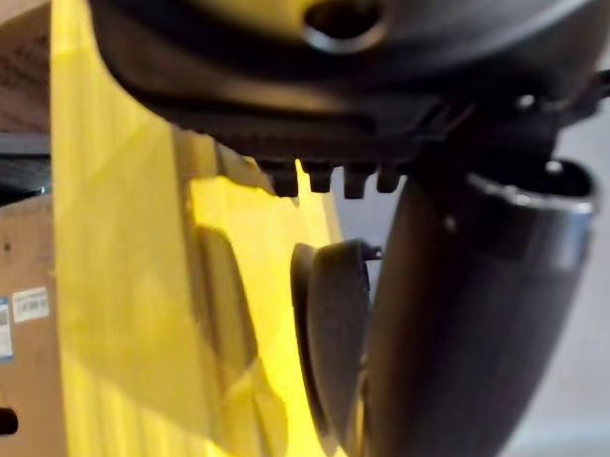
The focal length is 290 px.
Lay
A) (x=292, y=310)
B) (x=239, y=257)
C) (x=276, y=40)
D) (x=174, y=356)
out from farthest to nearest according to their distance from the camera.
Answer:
(x=292, y=310) → (x=239, y=257) → (x=174, y=356) → (x=276, y=40)

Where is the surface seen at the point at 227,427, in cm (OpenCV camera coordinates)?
(-2.1, 5.4, 8.0)

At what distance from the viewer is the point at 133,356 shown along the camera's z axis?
0.08 meters

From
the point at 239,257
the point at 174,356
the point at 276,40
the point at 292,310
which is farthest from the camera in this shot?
the point at 292,310

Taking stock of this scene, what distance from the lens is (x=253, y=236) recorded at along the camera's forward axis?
0.399 ft

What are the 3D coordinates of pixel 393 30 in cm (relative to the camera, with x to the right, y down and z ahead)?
(1.2, -2.6, 4.0)

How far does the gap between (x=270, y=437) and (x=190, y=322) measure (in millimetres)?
57

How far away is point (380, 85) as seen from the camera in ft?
0.15

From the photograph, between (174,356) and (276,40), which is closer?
(276,40)

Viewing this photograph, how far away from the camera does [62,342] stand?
0.285 ft

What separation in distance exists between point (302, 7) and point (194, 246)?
62 millimetres

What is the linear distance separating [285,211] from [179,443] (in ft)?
0.42

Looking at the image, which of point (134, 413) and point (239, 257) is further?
point (239, 257)

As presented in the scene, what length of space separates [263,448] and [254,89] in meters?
0.11

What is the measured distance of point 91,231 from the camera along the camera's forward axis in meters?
0.09

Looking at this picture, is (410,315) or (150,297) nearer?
(410,315)

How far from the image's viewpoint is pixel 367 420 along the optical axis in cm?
7.3

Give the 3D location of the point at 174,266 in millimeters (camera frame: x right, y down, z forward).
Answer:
(-35, 10, 82)

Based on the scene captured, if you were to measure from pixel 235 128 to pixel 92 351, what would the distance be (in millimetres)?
74

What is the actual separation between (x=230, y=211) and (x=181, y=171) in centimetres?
2.3

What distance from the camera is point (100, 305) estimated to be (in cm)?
8.5

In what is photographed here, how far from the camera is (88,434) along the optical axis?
8.1 cm

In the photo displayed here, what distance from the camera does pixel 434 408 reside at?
0.187 feet
